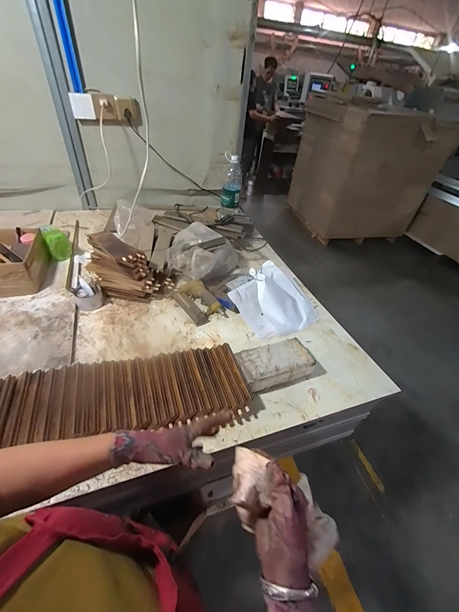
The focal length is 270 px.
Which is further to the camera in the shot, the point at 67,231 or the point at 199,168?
the point at 199,168

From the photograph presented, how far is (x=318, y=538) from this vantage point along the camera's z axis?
497 mm

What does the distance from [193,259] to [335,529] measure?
32.75 inches

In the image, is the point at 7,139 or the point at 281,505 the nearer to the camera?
the point at 281,505

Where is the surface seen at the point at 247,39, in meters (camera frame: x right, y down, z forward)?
(0.082, -1.201, 1.196)

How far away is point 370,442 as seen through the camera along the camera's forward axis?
1.555 meters

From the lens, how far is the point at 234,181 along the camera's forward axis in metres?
1.437

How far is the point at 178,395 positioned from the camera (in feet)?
2.042

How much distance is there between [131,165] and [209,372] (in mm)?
1296

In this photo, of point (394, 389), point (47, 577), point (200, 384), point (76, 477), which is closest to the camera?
point (47, 577)

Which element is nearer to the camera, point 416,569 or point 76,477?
point 76,477

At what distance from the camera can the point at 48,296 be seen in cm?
91.6

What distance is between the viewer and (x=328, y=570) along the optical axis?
1054 millimetres

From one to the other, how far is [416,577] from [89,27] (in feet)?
8.290

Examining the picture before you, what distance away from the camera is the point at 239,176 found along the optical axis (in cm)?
142.8

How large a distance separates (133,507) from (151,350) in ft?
1.402

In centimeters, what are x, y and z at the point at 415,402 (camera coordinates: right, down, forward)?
(121.9, 63.1, 174.0)

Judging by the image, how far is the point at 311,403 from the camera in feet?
2.254

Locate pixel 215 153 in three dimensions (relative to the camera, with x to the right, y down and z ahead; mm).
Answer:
(-79, -858, 1492)

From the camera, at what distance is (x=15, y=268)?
84.9cm

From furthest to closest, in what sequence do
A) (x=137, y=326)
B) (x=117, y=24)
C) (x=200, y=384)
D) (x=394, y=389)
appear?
(x=117, y=24) > (x=137, y=326) > (x=394, y=389) > (x=200, y=384)

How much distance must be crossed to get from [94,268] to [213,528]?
1215 millimetres

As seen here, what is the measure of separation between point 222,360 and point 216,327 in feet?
0.635
